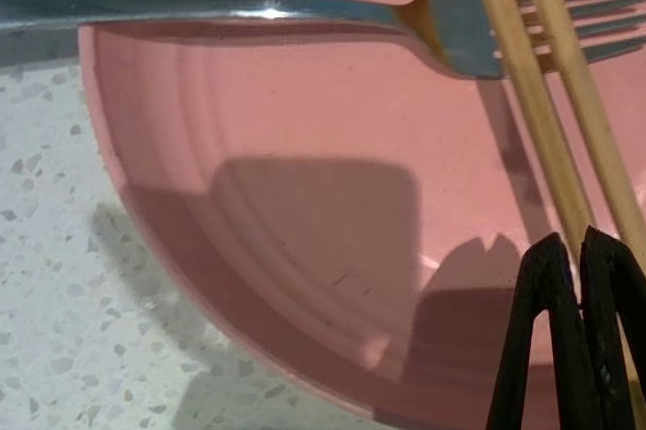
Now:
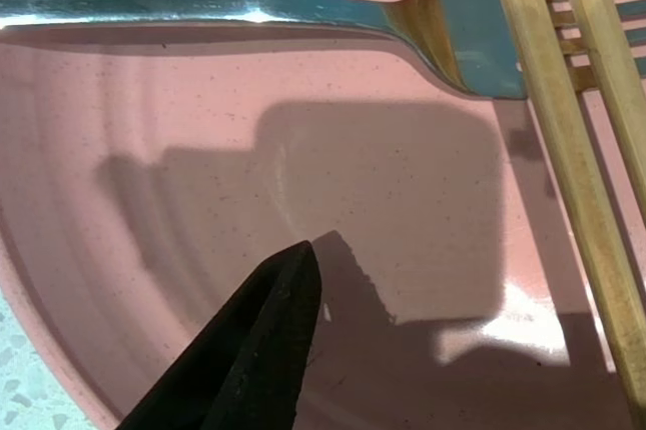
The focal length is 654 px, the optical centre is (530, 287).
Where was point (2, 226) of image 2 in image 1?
[128, 163]
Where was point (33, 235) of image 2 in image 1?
[146, 172]
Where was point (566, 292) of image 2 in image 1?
[536, 222]
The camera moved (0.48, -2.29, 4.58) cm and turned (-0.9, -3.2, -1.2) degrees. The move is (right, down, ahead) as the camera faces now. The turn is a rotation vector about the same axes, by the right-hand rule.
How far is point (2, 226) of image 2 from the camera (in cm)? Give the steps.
Same point in image 1: (128, 163)
Lens distortion: too large to triangulate
Depth by eye ≈ 10.9 cm
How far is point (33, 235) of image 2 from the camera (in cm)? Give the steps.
Same point in image 1: (146, 172)
Lens distortion: too large to triangulate
Depth by eye ≈ 11.4 cm
